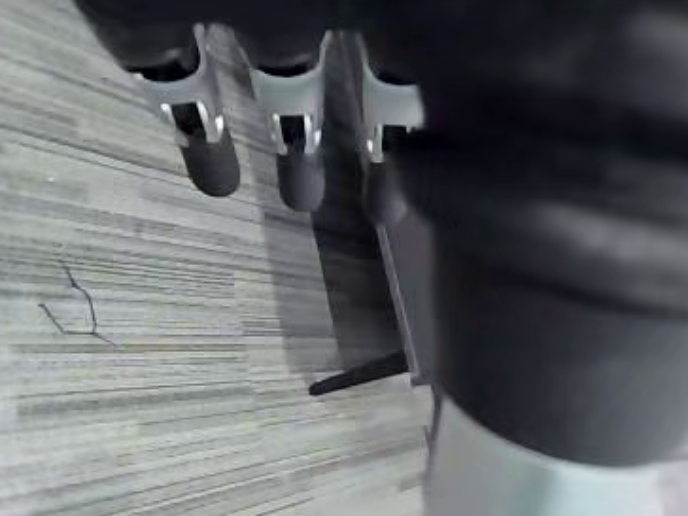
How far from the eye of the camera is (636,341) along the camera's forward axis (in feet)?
0.215

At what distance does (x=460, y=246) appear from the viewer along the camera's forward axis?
7.0 cm

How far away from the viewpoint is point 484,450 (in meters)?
0.092

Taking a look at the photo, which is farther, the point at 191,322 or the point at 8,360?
the point at 191,322

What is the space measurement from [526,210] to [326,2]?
37 millimetres

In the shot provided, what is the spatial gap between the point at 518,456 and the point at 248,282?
844 mm

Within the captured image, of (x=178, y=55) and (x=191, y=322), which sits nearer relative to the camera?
(x=178, y=55)

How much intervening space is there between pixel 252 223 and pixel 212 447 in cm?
37.4

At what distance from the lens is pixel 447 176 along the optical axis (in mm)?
67

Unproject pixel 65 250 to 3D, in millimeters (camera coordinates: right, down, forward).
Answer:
(-336, -7, 704)

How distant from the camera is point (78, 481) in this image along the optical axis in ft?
2.019

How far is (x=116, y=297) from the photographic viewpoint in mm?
735

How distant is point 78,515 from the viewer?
60.1 cm

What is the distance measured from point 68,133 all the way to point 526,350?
80.4 centimetres

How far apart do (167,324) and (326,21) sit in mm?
749

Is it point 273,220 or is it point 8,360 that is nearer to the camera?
point 8,360

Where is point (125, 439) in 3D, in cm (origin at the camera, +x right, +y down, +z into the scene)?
(-26.1, 21.8, 67.5)

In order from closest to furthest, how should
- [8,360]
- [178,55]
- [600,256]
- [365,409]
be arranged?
[600,256] < [178,55] < [8,360] < [365,409]

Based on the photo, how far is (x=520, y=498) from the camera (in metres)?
0.094

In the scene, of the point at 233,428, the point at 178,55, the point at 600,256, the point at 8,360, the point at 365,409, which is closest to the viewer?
the point at 600,256

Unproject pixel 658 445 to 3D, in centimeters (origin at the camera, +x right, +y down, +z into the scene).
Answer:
(4.6, 2.7, 7.9)

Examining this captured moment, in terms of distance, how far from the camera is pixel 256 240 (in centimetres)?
95.9

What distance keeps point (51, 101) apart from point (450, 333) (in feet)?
2.644
